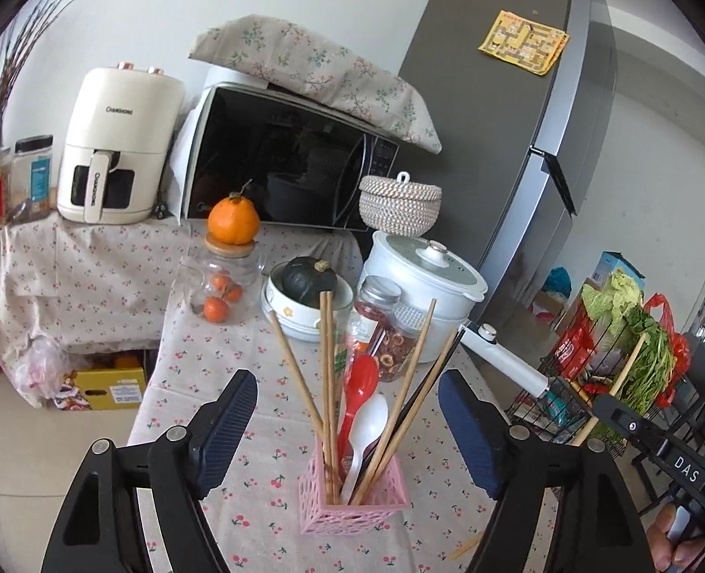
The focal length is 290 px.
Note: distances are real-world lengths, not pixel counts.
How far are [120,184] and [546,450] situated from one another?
0.610m

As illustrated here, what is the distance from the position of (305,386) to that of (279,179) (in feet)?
1.481

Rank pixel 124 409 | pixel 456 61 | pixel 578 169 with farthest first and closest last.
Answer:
pixel 578 169 > pixel 456 61 > pixel 124 409

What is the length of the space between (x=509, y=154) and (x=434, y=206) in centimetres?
30.7

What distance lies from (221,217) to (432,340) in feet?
1.312

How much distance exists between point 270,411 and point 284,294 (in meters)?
0.200

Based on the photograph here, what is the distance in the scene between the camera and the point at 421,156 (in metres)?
0.811

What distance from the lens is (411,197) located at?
506mm

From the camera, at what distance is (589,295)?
41.4cm

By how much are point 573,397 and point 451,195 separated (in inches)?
23.69

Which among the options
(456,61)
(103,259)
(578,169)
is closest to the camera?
(103,259)

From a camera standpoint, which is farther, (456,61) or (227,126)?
(456,61)

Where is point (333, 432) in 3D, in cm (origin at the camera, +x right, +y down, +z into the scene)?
(-1.5, 11.6, 21.1)

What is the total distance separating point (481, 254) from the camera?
0.705 m

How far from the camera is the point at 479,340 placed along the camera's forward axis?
1.588 ft

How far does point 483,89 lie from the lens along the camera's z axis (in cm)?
62.8

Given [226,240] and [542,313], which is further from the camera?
[542,313]

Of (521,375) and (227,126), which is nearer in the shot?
(227,126)

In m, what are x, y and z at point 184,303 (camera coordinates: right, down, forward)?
(-0.294, 0.027, 0.448)

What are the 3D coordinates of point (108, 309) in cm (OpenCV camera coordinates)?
(-48.8, 4.1, 42.8)

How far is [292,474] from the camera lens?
0.271m

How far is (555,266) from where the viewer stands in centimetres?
232.0

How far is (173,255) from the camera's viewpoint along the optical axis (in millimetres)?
504
